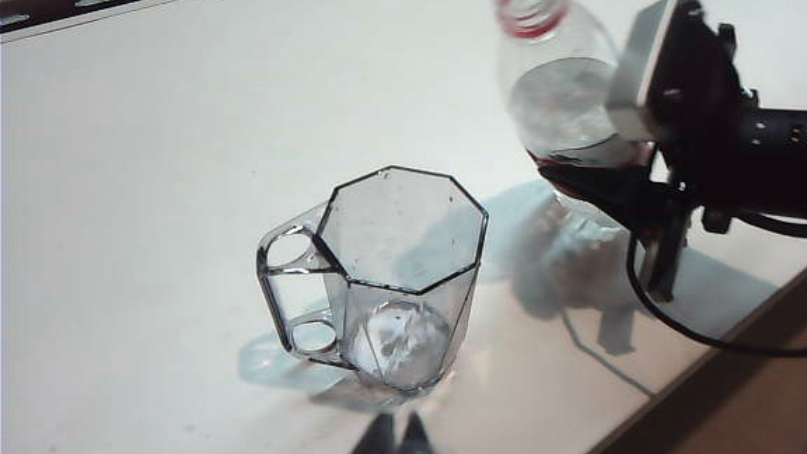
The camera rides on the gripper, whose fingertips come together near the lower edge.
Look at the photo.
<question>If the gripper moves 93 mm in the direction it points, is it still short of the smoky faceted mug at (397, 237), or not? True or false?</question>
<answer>true</answer>
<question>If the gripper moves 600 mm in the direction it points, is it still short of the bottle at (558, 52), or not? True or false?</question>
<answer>false</answer>
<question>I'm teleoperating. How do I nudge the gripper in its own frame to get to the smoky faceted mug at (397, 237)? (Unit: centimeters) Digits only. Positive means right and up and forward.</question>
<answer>(-2.6, -10.7, 21.3)</answer>
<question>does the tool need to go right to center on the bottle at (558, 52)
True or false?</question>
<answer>true</answer>
